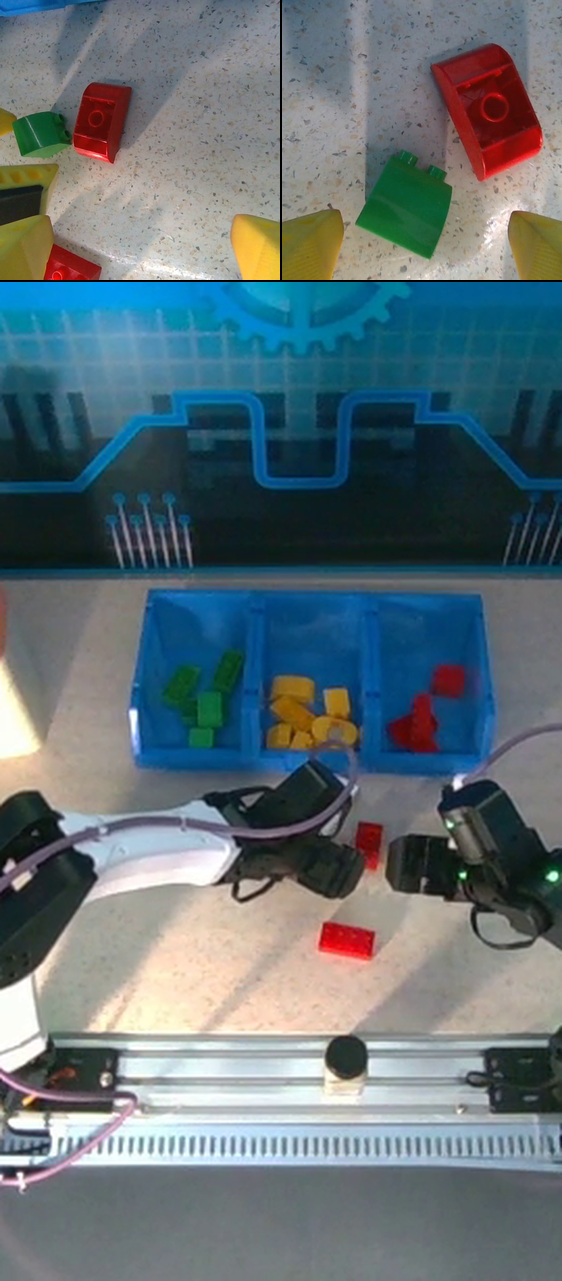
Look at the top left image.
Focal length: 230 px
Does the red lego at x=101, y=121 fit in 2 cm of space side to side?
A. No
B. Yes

A.

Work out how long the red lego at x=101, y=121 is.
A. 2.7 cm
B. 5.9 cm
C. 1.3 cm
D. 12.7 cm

B.

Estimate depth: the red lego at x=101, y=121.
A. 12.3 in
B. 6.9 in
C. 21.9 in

B.

